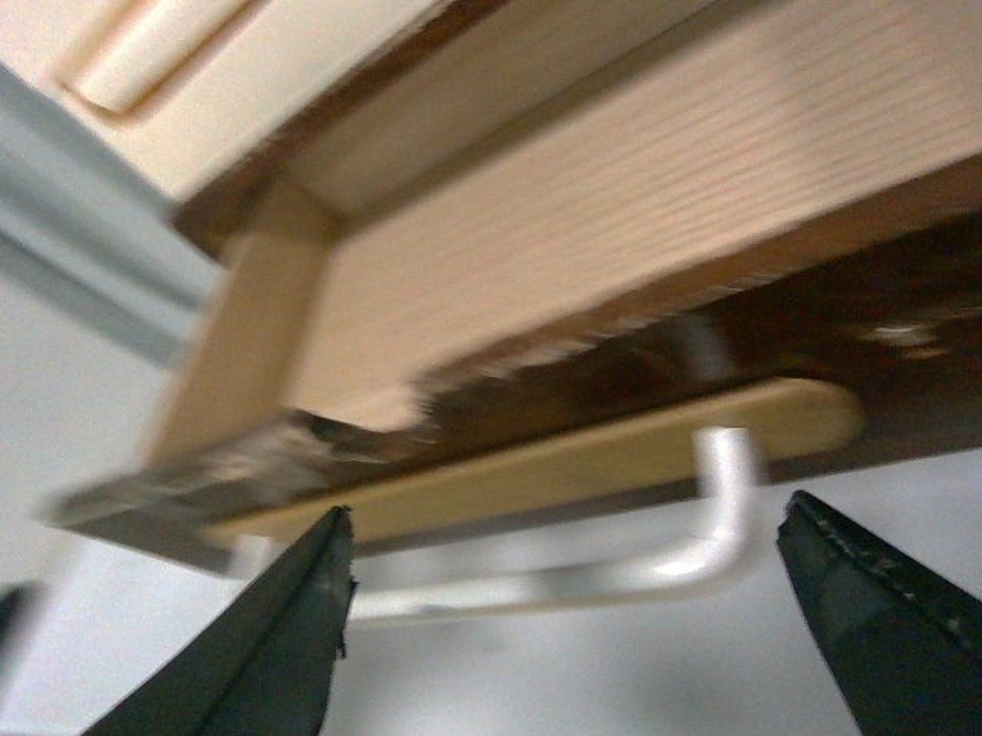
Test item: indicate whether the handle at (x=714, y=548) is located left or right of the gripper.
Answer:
Going by the photo, right.
